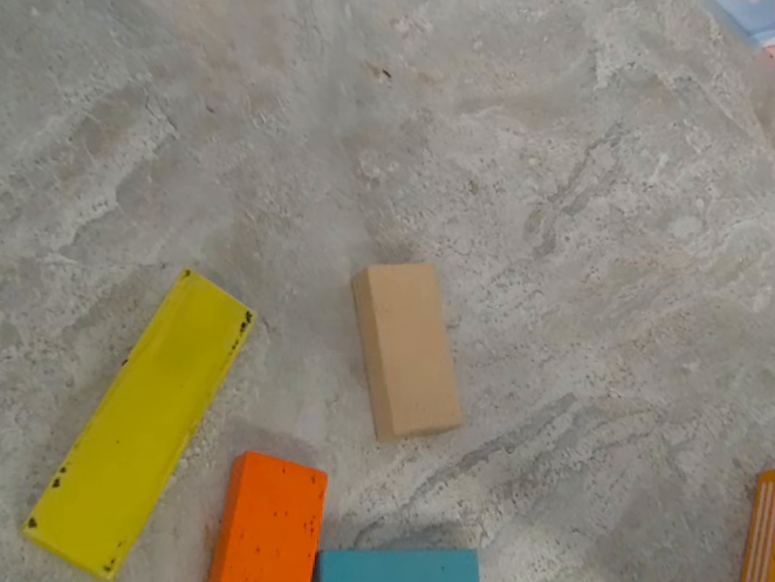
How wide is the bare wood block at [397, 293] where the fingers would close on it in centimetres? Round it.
3
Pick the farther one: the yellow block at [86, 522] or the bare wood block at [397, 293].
bare wood block
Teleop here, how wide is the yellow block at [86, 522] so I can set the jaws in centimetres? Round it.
3
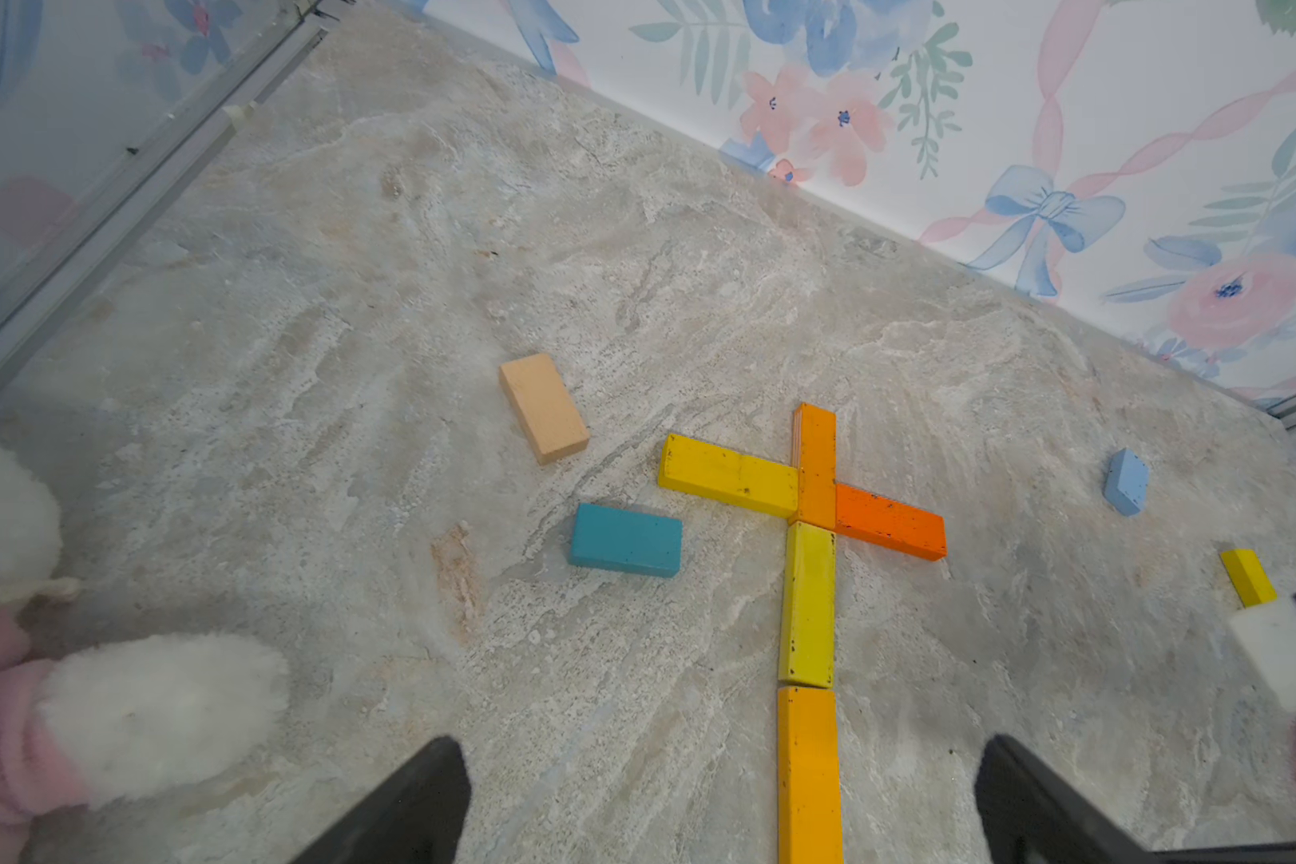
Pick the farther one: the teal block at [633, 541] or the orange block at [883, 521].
orange block
